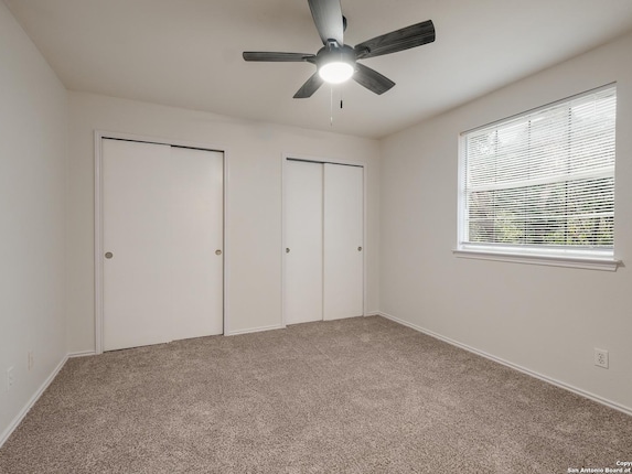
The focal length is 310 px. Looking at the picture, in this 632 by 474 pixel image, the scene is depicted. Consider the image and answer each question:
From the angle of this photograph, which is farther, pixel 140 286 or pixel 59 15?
pixel 140 286

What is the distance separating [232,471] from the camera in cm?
151

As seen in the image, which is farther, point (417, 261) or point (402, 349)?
point (417, 261)

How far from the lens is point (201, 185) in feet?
11.0

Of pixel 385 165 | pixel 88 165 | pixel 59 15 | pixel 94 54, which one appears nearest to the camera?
pixel 59 15

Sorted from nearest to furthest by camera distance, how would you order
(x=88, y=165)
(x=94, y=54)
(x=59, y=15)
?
(x=59, y=15), (x=94, y=54), (x=88, y=165)

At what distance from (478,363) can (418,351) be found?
519 millimetres

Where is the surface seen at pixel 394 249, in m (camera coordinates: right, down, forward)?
(1.04, 0.17, 4.13)

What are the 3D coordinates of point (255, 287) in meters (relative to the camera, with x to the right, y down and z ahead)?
(-0.72, 0.59, 3.60)

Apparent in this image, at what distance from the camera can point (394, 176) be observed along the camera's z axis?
4120mm

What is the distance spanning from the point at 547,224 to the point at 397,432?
2.02m

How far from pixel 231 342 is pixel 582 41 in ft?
12.5

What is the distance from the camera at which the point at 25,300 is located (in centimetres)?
198

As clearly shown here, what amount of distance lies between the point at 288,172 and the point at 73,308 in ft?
8.60

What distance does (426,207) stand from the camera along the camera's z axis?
3.61 metres

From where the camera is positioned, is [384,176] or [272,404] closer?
[272,404]

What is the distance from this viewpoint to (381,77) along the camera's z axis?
2031mm

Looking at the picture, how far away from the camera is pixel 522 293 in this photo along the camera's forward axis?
2634 millimetres

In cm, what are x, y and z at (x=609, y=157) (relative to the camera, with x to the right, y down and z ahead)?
(204, -56, 218)

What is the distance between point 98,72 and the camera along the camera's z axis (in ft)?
8.08

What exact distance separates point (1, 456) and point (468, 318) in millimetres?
3538

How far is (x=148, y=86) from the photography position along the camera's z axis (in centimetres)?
271

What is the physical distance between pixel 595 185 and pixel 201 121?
11.6ft
